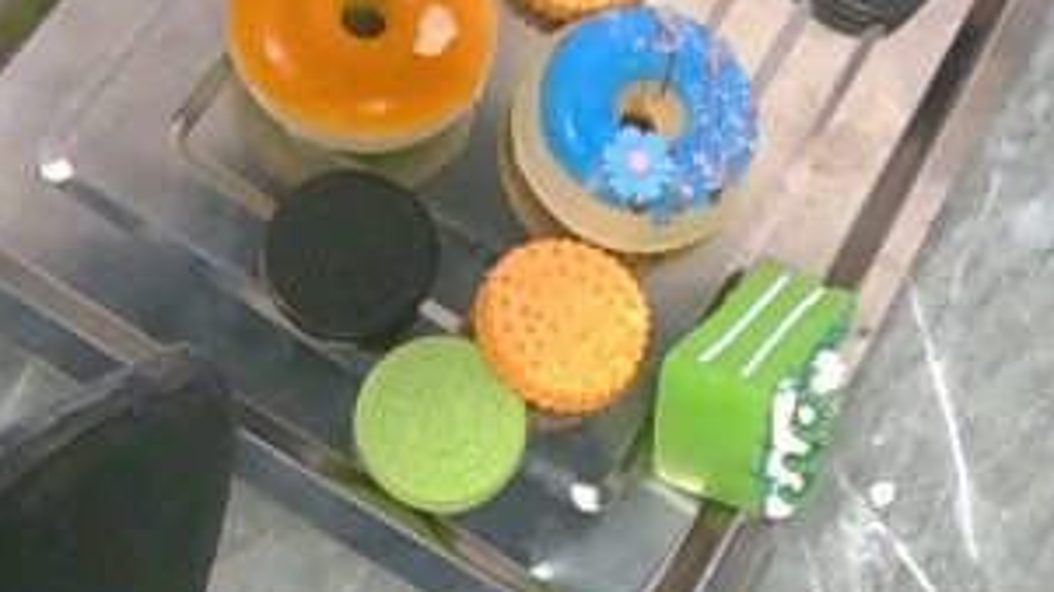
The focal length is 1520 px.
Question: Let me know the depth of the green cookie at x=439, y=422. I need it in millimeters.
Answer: 393

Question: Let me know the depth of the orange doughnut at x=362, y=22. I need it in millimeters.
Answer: 408

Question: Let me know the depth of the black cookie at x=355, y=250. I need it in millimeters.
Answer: 397

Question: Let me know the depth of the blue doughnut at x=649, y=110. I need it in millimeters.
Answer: 432

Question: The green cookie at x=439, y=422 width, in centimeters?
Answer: 5

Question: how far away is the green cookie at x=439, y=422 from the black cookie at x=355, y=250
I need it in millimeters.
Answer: 50

